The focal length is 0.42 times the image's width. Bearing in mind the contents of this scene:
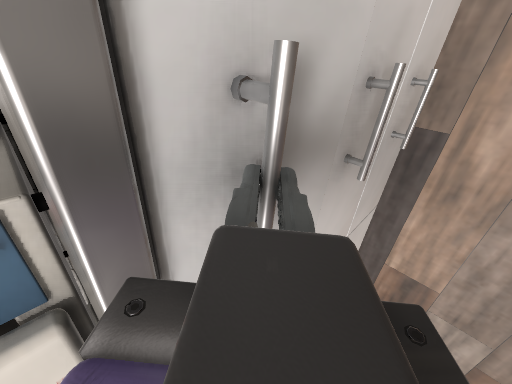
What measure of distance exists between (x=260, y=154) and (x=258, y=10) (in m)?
0.091

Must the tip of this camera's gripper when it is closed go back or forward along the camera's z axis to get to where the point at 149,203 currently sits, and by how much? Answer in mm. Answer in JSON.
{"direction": "back", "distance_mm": 39}

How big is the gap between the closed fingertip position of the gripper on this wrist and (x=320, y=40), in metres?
0.117

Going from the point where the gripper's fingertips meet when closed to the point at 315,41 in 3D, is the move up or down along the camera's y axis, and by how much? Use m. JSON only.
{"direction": "up", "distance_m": 0.105}

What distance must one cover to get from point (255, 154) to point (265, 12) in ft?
0.290

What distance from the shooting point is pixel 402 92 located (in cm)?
45.4

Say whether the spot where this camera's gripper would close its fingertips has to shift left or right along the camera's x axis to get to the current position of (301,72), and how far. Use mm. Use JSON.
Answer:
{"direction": "right", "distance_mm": 26}

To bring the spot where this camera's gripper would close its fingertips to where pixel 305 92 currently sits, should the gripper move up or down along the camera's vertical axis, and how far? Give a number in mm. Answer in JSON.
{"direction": "up", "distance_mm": 73}

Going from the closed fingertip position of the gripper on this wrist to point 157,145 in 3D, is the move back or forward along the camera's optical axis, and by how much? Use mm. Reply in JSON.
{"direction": "back", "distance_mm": 50}

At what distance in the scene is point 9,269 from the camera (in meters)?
0.198

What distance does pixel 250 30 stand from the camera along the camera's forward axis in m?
0.132

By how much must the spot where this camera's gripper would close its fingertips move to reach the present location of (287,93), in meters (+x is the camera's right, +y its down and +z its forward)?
(0.007, -0.039, -0.049)

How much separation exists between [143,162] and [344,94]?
0.732 ft

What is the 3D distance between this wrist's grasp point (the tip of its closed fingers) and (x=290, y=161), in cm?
6.3

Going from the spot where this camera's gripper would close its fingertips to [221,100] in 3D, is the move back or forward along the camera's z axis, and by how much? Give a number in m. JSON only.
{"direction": "back", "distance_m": 0.032}

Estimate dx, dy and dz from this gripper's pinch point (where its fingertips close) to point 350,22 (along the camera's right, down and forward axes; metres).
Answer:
(0.074, -0.139, 0.035)

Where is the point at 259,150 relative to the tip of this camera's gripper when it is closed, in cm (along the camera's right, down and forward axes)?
(-0.7, -2.1, 1.3)

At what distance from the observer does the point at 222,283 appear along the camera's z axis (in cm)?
3.7

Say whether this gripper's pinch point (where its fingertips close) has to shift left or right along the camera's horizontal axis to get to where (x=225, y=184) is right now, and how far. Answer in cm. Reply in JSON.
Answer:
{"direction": "left", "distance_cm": 3.2}

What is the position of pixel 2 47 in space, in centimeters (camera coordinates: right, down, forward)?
(-7.1, -4.1, 6.5)
